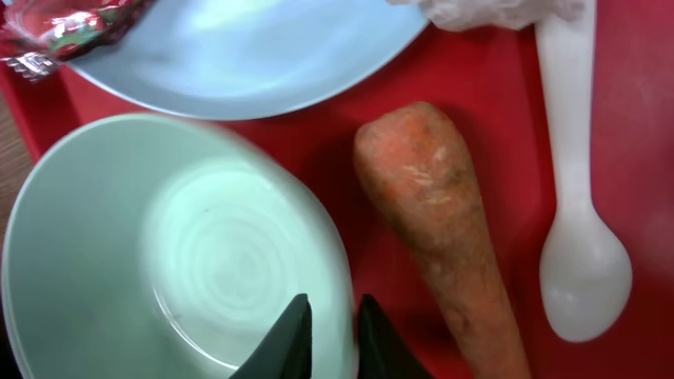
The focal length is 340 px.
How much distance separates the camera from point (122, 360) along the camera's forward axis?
125 millimetres

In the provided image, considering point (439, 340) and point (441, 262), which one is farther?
point (439, 340)

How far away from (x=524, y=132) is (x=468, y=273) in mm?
62

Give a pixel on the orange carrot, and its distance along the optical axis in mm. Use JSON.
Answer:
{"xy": [453, 232], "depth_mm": 108}

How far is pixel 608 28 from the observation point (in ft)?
0.422

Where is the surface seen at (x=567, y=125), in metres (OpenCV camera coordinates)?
(0.087, -0.025, 0.129)

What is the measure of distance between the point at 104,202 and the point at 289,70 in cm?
8.2

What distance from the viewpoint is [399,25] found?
4.64 inches

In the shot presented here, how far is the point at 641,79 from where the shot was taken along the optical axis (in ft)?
0.425

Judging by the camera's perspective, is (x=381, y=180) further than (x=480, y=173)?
No

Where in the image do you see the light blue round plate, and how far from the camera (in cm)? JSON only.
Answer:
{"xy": [253, 53], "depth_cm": 13.4}

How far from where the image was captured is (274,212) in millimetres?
124

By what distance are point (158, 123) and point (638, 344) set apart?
20.1cm

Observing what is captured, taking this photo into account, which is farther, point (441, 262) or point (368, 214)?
point (368, 214)

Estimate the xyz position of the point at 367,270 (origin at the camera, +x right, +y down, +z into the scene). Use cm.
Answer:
(1.2, 3.4, 14.5)

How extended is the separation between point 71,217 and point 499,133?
159 mm

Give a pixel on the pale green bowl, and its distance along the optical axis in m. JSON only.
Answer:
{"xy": [158, 262], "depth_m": 0.137}

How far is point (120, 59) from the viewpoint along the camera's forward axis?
13.3cm

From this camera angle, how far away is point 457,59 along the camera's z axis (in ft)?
0.437

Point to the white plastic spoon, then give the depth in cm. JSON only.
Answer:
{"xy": [574, 211], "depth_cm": 13.0}

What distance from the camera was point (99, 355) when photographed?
12.1cm
